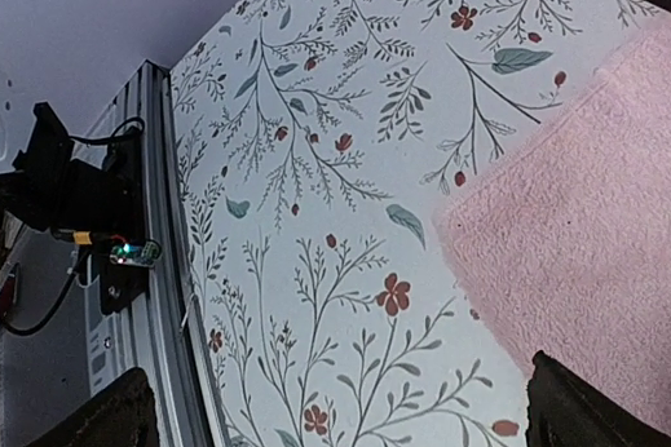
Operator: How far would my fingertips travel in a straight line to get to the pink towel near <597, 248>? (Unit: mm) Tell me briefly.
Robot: Straight-line range from the fingertips to the pink towel near <597, 248>: 125 millimetres.
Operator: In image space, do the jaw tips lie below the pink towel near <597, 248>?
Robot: Yes.
